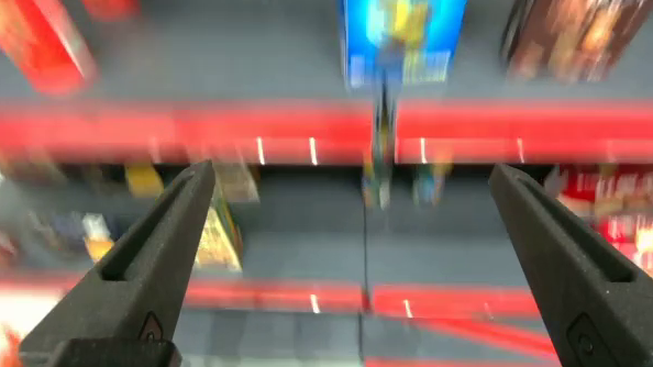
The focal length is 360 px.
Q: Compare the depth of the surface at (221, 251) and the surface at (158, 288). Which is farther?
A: The surface at (221, 251)
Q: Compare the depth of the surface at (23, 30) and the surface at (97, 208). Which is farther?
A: The surface at (97, 208)
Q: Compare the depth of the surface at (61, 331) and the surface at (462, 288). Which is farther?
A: The surface at (462, 288)
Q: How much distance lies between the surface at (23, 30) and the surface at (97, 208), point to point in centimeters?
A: 51.9cm
